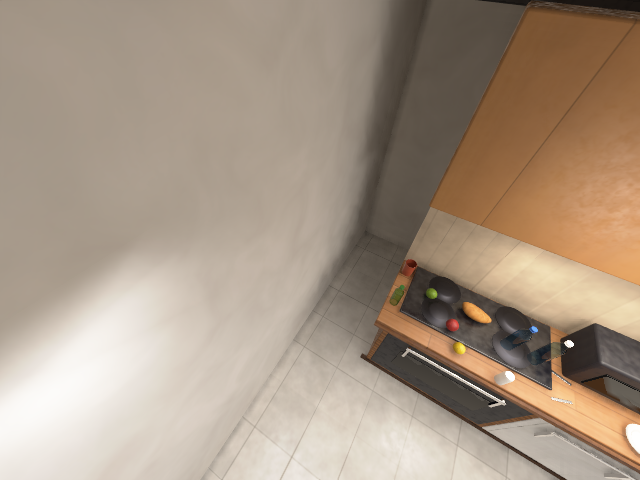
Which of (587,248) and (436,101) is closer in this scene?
(587,248)

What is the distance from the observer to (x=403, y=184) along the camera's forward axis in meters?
2.860

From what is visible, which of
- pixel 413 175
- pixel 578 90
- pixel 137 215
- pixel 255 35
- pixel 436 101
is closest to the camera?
pixel 137 215

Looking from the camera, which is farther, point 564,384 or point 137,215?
point 564,384

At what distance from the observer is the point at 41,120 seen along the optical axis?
1.356ft

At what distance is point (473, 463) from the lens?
202.9 centimetres

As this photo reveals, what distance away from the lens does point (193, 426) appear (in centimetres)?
140.2

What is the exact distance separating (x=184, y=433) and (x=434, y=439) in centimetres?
197.2

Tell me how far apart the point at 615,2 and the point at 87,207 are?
7.819ft

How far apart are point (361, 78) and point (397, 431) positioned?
2681 millimetres

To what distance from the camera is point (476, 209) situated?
1.441m

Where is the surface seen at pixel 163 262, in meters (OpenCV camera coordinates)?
(-0.468, 0.067, 0.750)

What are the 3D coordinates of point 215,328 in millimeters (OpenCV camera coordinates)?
(-487, 412, 1167)

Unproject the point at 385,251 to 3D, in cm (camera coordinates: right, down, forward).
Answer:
(89.6, 15.7, 342.9)

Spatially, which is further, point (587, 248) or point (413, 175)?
point (413, 175)

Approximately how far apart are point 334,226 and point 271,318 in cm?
91.6

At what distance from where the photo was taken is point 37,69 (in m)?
0.387

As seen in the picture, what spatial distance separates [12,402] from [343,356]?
7.591 ft

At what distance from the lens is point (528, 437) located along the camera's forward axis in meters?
1.830

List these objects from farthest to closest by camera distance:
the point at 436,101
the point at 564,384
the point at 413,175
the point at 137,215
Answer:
the point at 413,175, the point at 436,101, the point at 564,384, the point at 137,215

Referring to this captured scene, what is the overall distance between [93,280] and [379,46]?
171.2cm

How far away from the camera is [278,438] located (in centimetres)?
207.4

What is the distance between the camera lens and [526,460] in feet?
6.747
